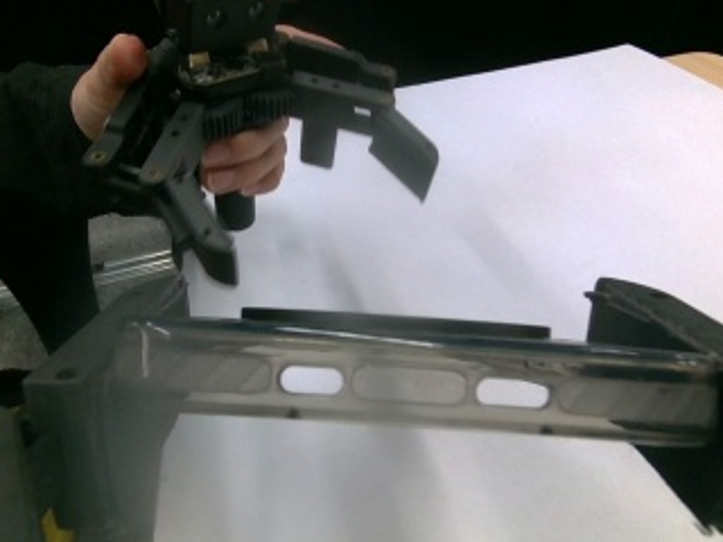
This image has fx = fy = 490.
**depth of the surface at x=364, y=159
Give it in inches. Number only.**
17.3

**What's the depth of the surface at x=258, y=258 in this frame (inches)? Number only.**
13.8

**Could you tell me how far apart the surface at x=276, y=134 and the surface at x=604, y=197 really are (inches)? Number only.**
10.0

**The surface at x=312, y=500: less than 19 in from camera? Answer yes or no.**
Yes.

**How far is the surface at x=258, y=258 from the surface at x=364, y=159 (inches)? Number only.**
5.8

